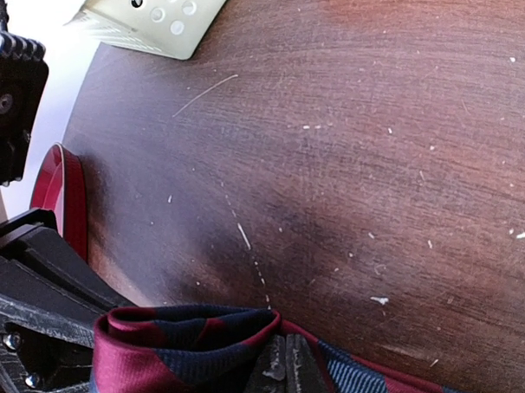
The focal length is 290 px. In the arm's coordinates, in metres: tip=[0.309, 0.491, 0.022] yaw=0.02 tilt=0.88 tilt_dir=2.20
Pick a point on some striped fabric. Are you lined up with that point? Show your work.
Striped fabric: at (149, 369)
Spot straight below the gripper: (285, 347)
Gap right in the image ≈ -0.003 m
Gap up in the image ≈ 0.004 m
Image right, in the arm's axes = (cos(yaw), sin(yaw)) = (cos(0.02), sin(0.02)) = (1.000, 0.020)
Image up, in the arm's axes = (-sin(yaw), cos(yaw)) = (-0.020, 1.000)
Move = gap right × image right + gap up × image up = -0.003 × (1.000, 0.020) + 0.004 × (-0.020, 1.000) = (-0.003, 0.004) m
Target = tip + move = (0.309, 0.491) + (-0.003, 0.004) = (0.306, 0.495) m
Distance to move = √((-0.003)² + 0.004²) = 0.005 m
Lined up (within 0.02 m)? 0.005 < 0.02, so yes
